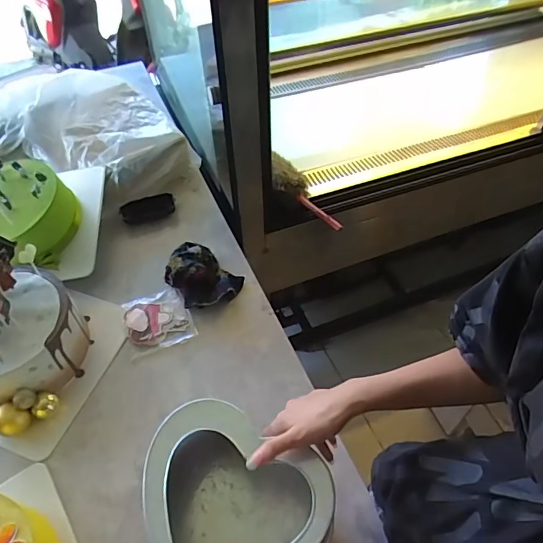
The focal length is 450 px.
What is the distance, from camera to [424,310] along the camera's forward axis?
58.16 inches

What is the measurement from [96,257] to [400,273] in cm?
102.8

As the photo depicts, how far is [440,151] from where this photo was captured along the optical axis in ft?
3.724

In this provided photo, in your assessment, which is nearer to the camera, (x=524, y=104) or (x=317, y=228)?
(x=317, y=228)

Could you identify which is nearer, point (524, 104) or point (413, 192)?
point (413, 192)

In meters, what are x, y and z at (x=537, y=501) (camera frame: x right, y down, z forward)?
(0.201, 0.173, 0.339)

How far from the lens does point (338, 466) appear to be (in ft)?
2.049

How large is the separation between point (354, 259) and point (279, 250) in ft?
0.805

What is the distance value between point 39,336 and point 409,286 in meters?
1.200

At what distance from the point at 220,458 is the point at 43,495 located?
0.254 metres

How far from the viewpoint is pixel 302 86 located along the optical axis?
142.4 centimetres

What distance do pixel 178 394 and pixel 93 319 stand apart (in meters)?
0.219

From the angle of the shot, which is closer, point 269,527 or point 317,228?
point 269,527

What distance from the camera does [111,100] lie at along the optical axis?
1.045 metres

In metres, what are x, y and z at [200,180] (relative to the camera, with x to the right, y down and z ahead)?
(-0.158, -0.202, 1.001)

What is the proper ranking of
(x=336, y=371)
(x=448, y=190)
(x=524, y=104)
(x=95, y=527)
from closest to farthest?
(x=95, y=527), (x=448, y=190), (x=336, y=371), (x=524, y=104)

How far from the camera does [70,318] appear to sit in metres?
0.684

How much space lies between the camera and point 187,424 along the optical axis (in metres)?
0.501

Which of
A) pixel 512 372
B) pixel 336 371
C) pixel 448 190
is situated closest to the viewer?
pixel 512 372

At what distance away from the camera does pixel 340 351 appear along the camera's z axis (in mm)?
1470

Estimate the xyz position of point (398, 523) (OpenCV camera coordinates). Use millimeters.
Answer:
(134, 266, 475)

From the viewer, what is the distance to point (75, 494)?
0.600m

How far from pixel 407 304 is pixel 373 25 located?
131.1 centimetres
